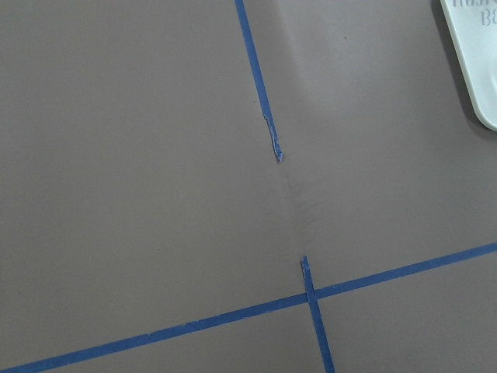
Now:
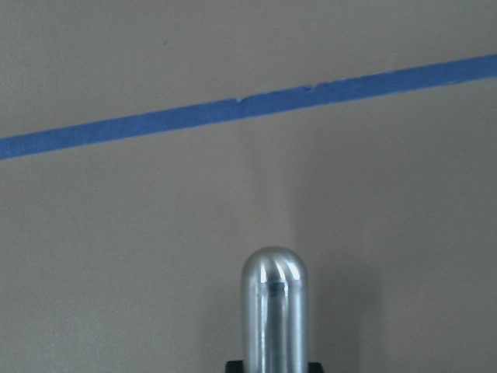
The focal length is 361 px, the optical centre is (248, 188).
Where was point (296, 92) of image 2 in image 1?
[177, 327]
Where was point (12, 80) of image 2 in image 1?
[30, 332]
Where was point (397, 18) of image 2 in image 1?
[220, 289]
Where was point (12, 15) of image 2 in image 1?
[34, 299]
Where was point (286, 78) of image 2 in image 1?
[172, 320]
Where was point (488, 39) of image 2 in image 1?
[261, 295]
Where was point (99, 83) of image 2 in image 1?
[77, 330]
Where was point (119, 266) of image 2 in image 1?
out of view
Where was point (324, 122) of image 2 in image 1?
[191, 340]
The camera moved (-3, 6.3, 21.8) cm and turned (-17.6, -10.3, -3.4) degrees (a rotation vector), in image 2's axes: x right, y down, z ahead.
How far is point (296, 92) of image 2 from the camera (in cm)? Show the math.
In image 1: (177, 327)
Lens distortion: small
With the camera's turn undone = (177, 327) rotated by (17.6, 10.3, 3.4) degrees = (241, 206)
Disparity in y = 206 - 92 = 114 px
Pixels from centre = 206 - 188 = 18 px
Depth = (focal length · move down - pixels from centre · move ahead) / disparity = (361 · 6.3 - 18 · 21.8) / 114 = (2274.3 - 392.4) / 114 = 1881.9 / 114 = 16.5 cm
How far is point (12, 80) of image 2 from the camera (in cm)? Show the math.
In image 1: (30, 332)
Lens distortion: small
With the camera's turn undone = (30, 332) rotated by (17.6, 10.3, 3.4) degrees = (117, 198)
Disparity in y = 198 - 80 = 118 px
Pixels from centre = 198 - 188 = 10 px
Depth = (focal length · move down - pixels from centre · move ahead) / disparity = (361 · 6.3 - 10 · 21.8) / 118 = (2274.3 - 218) / 118 = 2056.3 / 118 = 17.4 cm
